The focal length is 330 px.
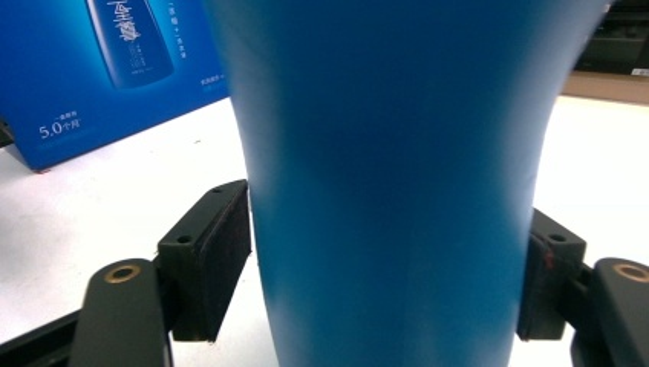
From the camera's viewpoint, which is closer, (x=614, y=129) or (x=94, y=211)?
(x=94, y=211)

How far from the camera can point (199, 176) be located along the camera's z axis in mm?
268

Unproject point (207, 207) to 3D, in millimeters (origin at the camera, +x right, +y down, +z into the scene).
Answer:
(-29, 6, 84)

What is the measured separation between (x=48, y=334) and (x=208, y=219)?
34 mm

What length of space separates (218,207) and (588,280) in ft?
0.28

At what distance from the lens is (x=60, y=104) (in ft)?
0.97

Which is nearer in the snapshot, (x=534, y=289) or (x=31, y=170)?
(x=534, y=289)

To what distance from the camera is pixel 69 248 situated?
208 millimetres

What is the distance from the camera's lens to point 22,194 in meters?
0.27

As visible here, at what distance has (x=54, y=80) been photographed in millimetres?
287

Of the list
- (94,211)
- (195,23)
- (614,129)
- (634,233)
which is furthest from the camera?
(195,23)

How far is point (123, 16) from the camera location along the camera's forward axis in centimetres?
31.4

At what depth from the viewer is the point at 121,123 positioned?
1.120 ft

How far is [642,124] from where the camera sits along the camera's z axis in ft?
0.93

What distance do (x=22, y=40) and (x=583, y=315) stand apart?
15.02 inches

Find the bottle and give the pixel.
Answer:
(391, 190)

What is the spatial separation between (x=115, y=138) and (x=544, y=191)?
0.38 meters

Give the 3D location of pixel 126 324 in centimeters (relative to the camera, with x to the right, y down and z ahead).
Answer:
(-3.1, 2.2, 5.1)
